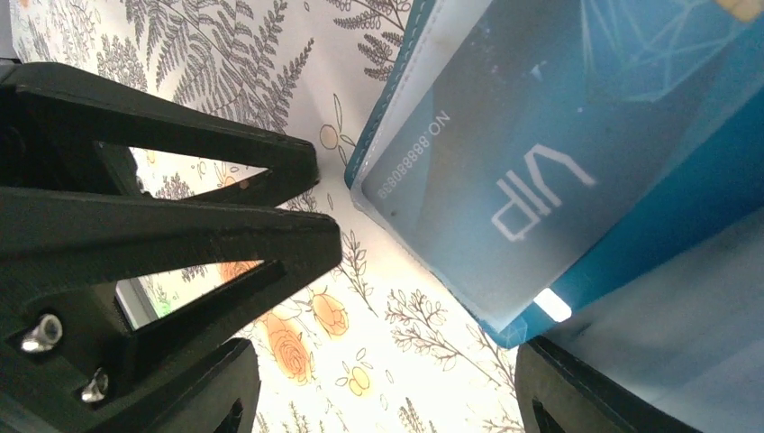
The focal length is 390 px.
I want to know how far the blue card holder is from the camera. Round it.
7 cm
